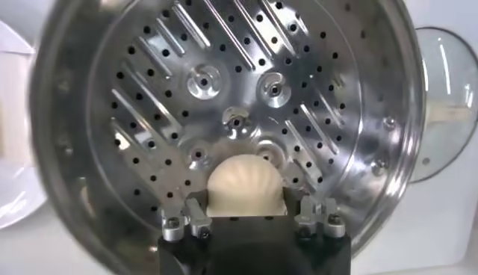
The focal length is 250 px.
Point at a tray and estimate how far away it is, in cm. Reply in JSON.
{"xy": [225, 90], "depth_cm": 24.5}
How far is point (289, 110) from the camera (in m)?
0.264
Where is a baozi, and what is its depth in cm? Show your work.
Pixel: (246, 187)
Opposite edges: (207, 186), (282, 184)
Span in pixels = √((282 − 207)² + (186 − 184)²) = 75 px
Physical span ≈ 7.0 cm
Depth = focal length × physical span ÷ span in pixels = 250 × 7.0 ÷ 75 = 23.3 cm
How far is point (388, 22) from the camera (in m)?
0.198
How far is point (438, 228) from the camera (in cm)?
53.7
